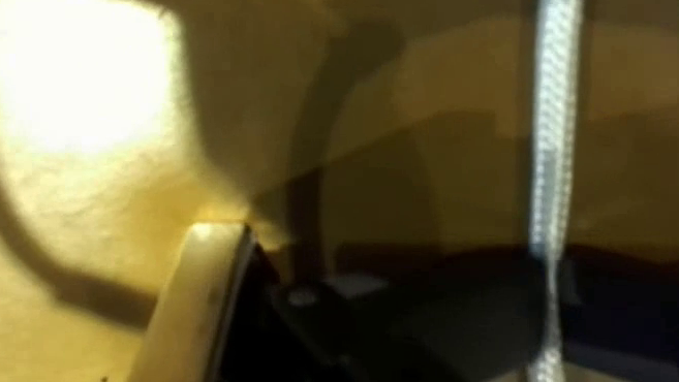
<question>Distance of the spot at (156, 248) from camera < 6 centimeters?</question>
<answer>no</answer>
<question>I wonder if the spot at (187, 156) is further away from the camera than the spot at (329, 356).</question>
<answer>yes</answer>
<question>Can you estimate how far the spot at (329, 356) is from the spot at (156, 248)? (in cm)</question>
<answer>4.9</answer>
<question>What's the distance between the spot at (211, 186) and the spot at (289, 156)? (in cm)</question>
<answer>1.5</answer>
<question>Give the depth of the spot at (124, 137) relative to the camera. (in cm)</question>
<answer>12.8</answer>
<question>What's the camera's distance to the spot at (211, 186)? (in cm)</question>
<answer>13.0</answer>
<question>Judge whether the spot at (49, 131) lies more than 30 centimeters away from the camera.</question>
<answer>no</answer>
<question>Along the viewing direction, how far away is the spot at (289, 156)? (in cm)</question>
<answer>12.7</answer>
